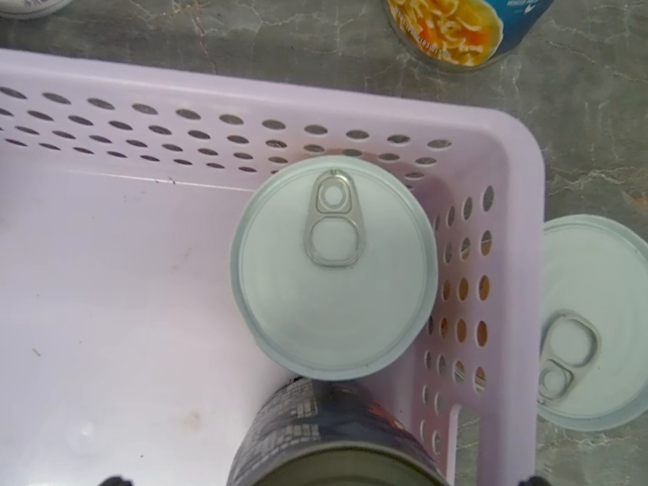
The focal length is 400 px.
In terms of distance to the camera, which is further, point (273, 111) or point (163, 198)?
point (163, 198)

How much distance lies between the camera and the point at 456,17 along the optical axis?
192 mm

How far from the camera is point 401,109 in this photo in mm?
132

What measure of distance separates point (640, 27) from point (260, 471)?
295 mm

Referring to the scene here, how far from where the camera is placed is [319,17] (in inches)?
8.85

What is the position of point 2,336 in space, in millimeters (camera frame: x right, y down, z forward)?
(-153, 42, 187)

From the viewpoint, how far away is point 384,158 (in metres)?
0.158

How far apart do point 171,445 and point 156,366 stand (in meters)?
0.036

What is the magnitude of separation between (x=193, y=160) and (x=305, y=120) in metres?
0.069

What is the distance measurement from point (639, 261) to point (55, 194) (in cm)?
25.8

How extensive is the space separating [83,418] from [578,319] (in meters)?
0.218

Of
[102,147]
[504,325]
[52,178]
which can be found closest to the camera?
[504,325]

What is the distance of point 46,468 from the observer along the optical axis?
180 mm

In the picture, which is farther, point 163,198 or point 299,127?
point 163,198

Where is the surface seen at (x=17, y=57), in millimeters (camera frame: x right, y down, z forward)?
(-97, -54, 130)

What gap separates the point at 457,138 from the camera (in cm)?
14.0

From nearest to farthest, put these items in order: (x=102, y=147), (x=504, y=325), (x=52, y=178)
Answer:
(x=504, y=325)
(x=102, y=147)
(x=52, y=178)

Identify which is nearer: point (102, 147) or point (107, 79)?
point (107, 79)

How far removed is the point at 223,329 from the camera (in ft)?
0.638

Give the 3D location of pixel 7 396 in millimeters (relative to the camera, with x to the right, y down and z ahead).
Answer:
(-150, 68, 183)

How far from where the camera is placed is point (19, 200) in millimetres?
196

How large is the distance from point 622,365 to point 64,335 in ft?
0.789

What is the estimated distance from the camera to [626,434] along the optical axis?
207mm
